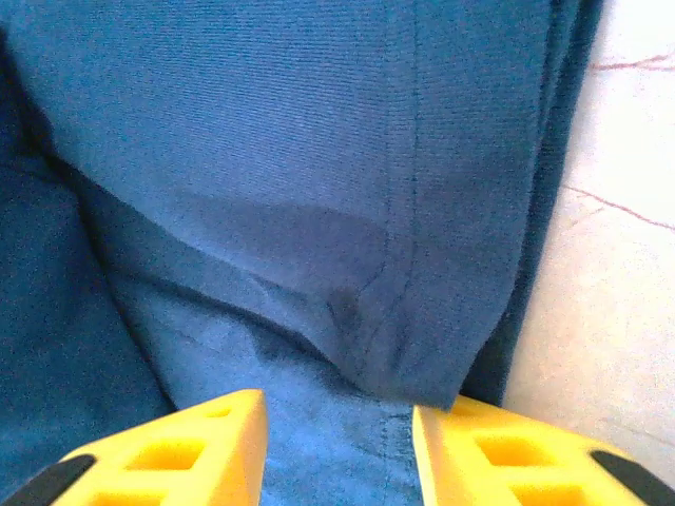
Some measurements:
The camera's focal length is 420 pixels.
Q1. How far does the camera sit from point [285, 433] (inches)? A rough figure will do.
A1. 5 in

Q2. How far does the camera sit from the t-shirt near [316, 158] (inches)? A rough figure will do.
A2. 3 in

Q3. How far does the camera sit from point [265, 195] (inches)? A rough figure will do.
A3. 4 in

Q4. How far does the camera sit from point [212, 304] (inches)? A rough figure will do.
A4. 5 in

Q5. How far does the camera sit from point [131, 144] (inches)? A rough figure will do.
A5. 4 in

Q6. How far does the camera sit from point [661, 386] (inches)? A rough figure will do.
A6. 3 in

